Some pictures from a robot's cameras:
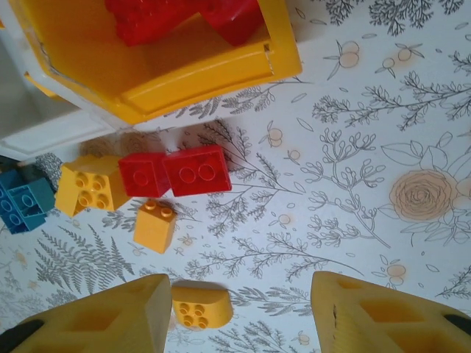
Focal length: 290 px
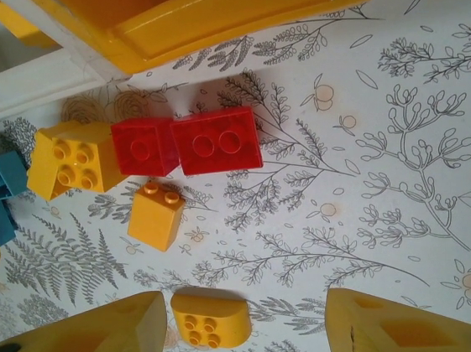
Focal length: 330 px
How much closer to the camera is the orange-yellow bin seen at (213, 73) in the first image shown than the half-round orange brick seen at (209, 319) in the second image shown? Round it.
8 cm

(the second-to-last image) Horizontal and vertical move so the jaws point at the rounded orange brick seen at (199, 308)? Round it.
left 4 cm and down 16 cm

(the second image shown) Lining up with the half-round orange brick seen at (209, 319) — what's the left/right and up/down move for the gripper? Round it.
left 2 cm and down 12 cm

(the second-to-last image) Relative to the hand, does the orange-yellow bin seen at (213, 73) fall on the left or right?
left

